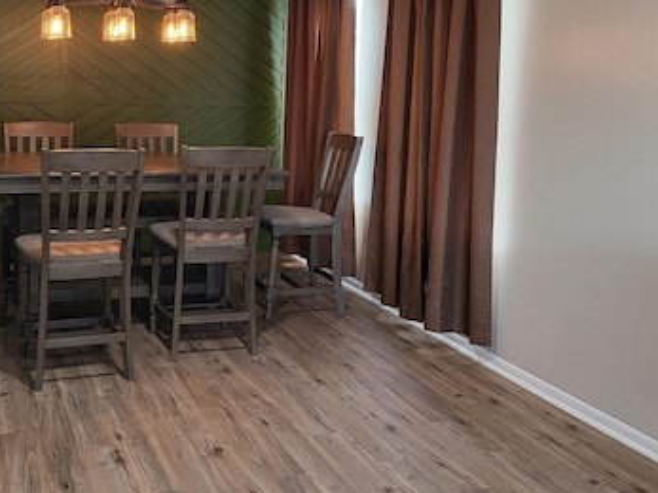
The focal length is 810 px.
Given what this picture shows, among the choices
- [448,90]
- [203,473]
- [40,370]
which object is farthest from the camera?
[448,90]

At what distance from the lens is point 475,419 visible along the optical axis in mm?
3504

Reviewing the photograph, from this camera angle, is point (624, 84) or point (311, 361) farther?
point (311, 361)

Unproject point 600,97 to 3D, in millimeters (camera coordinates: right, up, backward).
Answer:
(1105, 618, -3428)

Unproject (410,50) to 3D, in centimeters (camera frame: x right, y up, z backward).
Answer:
(45, 109, -448)

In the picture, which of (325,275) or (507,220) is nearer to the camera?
(507,220)

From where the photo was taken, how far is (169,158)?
471cm

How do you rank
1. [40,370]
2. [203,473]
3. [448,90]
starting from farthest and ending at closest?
[448,90] > [40,370] > [203,473]

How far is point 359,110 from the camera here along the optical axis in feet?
17.4

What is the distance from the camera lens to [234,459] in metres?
3.02

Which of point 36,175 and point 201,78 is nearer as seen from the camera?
point 36,175

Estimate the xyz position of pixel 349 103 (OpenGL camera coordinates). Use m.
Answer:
(0.13, 0.93, -5.25)

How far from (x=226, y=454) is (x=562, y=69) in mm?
2148

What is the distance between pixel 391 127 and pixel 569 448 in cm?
204

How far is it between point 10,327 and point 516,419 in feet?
8.55

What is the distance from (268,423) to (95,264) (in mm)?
1051

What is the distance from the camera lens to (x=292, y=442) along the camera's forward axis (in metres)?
3.19

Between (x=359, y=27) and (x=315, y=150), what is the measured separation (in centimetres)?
92

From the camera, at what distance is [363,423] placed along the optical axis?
3.40 m

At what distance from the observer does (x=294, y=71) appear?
5.85 m

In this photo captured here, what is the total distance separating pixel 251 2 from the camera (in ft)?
20.0

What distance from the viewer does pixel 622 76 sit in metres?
3.30

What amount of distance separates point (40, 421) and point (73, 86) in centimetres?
316
